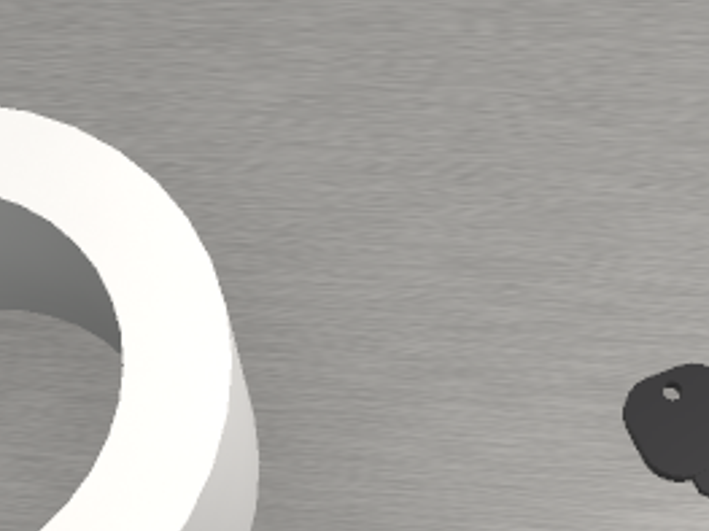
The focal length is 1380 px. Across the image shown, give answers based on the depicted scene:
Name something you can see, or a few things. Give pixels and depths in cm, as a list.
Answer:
- key (707,459): 26.7 cm

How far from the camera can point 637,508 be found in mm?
266

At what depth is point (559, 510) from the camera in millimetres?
267

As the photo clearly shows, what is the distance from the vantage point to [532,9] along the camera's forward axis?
1.070 ft

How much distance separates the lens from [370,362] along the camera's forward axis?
0.284 metres
